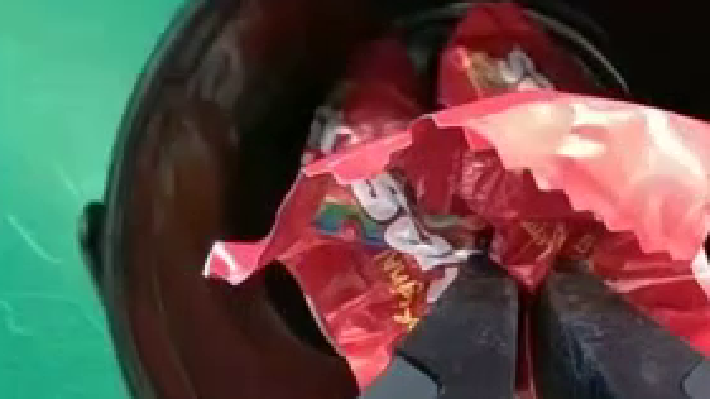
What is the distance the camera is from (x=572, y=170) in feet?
0.326

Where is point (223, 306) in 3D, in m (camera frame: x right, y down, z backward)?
(-0.026, 0.022, -0.177)

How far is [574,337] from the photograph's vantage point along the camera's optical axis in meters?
0.079

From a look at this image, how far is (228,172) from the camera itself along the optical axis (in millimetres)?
176

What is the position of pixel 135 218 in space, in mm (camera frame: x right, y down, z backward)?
(-38, 3, -152)

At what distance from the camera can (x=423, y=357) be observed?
0.076 metres

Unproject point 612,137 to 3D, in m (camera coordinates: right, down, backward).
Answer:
(0.033, -0.008, -0.102)

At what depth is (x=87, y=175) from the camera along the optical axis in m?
0.266

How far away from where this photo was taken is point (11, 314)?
27.4 cm

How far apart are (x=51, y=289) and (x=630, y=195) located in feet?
0.710

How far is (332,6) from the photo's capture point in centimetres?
17.3

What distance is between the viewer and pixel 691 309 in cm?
10.1

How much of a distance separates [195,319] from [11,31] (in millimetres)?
139

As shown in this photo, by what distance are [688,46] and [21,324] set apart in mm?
216

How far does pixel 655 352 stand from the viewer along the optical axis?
7.3cm
